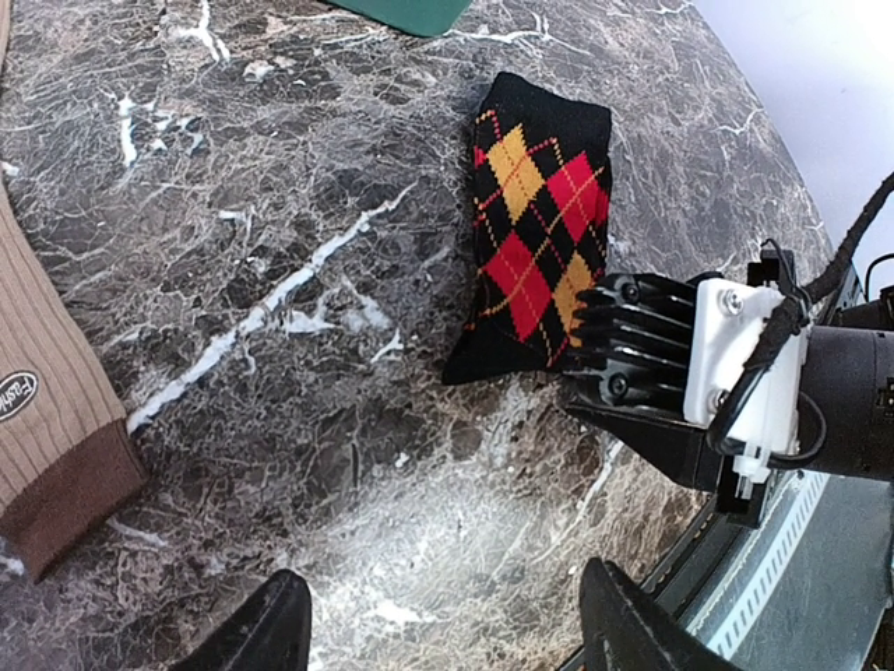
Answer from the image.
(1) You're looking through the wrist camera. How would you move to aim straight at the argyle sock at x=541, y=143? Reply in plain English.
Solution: It needs 54 millimetres right and 85 millimetres up.
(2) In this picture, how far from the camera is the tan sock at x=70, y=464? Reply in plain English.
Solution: It's roughly 131 millimetres from the lens.
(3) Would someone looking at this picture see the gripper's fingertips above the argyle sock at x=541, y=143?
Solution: No.
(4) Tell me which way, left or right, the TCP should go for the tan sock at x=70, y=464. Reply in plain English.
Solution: Left, that's it.
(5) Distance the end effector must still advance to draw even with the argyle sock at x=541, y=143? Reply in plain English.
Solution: 203 millimetres in the pointing direction.
